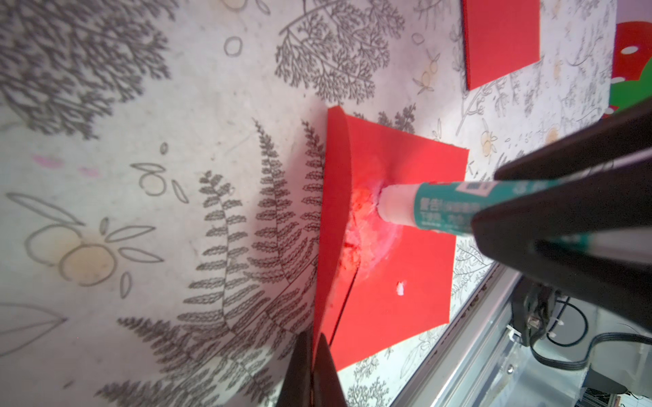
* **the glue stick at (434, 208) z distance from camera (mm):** 82
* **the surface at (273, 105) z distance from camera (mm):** 76
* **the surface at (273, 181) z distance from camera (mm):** 80
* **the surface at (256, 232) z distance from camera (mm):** 79
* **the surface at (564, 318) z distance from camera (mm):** 247
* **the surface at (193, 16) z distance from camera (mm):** 62
